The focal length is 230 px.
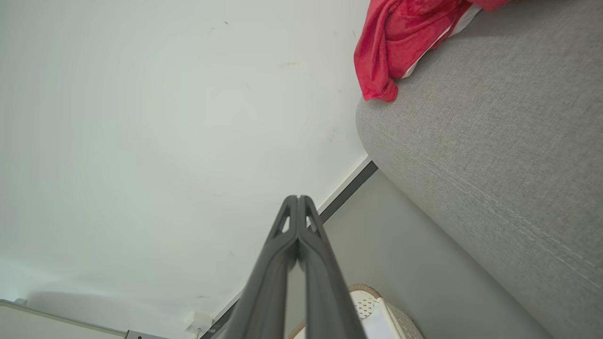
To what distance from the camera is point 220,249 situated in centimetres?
84.8

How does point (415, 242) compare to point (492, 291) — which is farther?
point (415, 242)

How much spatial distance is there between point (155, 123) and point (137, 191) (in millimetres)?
229

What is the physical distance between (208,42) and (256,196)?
44.0cm

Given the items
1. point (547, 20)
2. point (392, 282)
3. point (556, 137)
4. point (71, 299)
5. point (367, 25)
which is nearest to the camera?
point (556, 137)

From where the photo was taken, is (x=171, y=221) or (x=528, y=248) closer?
(x=528, y=248)

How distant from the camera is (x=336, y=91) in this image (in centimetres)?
63.1

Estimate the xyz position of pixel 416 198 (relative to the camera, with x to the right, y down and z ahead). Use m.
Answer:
(0.153, 0.014, 0.304)

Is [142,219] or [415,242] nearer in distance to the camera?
[415,242]

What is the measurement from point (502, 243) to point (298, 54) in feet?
1.861

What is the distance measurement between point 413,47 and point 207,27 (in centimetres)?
47.0

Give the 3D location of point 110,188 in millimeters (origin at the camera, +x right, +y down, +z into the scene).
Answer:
(-558, 3, 659)

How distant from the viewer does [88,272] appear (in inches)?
31.34

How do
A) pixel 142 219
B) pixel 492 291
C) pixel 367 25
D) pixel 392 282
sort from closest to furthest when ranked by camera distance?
pixel 367 25
pixel 492 291
pixel 392 282
pixel 142 219

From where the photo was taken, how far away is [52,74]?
49.6 centimetres

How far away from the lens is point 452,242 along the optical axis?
0.486 m

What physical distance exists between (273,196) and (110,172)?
473 mm

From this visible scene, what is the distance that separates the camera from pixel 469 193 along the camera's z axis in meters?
0.199

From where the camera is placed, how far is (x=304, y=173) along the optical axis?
0.744 m

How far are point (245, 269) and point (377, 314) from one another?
0.588 metres

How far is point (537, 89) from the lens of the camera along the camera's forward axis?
15.8 cm

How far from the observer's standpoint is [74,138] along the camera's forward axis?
1.884ft

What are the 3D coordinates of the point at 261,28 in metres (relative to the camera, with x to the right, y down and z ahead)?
(-0.092, -0.371, 0.526)
